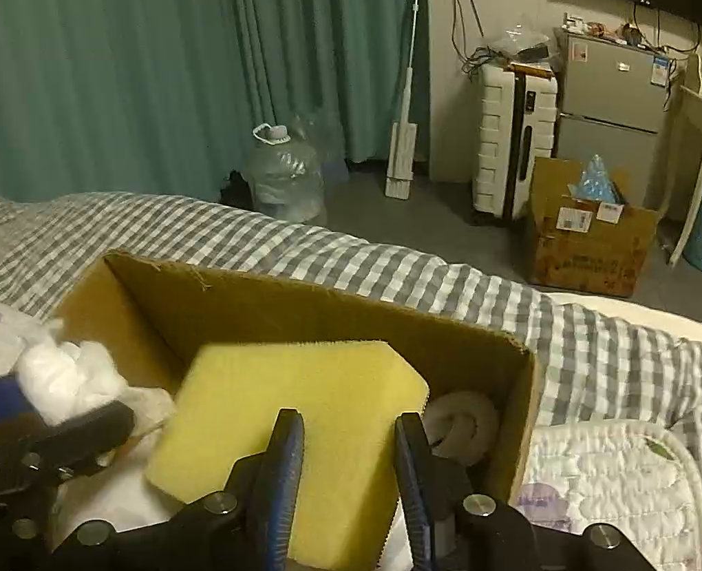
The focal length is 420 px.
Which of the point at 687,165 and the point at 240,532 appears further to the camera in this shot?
the point at 687,165

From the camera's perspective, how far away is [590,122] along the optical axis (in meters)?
1.270

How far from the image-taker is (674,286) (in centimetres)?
130.8

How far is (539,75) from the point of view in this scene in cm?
122.6

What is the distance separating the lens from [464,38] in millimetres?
1562

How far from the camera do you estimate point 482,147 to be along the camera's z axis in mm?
1448

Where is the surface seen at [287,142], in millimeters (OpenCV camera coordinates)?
(-226, -515, 1454)

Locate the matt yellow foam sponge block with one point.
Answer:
(308,436)

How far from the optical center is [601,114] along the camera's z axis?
124.1 cm

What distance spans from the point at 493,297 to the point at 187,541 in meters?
0.289

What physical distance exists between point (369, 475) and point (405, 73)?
194.4 centimetres

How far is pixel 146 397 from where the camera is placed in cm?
15.4

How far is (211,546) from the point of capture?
0.202 feet

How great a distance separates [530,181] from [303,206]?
863 mm

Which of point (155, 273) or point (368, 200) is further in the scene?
point (368, 200)

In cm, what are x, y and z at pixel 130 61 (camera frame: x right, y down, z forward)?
(-78.8, -82.2, 123.0)

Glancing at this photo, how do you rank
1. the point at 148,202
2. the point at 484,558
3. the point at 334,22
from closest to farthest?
the point at 484,558 < the point at 148,202 < the point at 334,22

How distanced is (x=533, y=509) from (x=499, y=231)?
1571 millimetres
